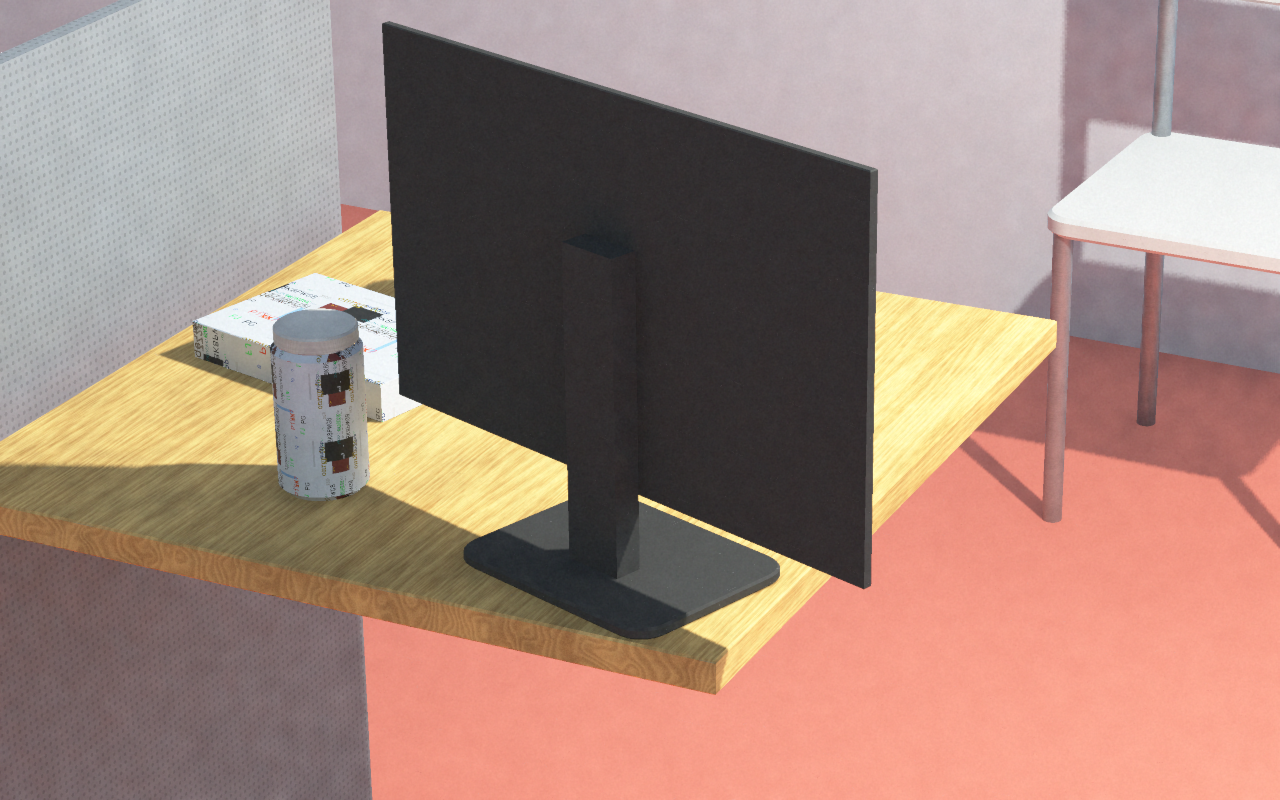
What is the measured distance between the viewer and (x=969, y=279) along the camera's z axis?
17.235ft

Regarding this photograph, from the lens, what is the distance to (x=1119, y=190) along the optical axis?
176.14 inches

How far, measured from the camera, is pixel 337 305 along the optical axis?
301.6cm

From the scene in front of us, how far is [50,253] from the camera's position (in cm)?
294.5

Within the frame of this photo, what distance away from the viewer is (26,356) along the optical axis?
9.638 ft

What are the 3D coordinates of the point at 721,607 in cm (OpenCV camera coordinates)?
(6.4, 16.2, 251.1)

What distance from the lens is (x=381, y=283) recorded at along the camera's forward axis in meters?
3.17

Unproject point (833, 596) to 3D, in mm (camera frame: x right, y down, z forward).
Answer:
(262, 266, 4357)

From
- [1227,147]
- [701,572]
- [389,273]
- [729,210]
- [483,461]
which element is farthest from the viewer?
[1227,147]

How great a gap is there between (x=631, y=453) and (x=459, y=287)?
0.732 ft

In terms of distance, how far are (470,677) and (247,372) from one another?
1.27 metres

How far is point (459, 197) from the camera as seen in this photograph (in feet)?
8.49

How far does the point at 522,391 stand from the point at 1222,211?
2013 millimetres

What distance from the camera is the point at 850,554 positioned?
93.55 inches

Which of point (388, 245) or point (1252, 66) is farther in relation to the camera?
point (1252, 66)

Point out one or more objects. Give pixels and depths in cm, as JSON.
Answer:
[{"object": "monitor", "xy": [635, 328], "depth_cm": 247.5}]

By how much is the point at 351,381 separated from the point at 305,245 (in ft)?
2.30

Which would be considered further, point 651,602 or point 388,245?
point 388,245
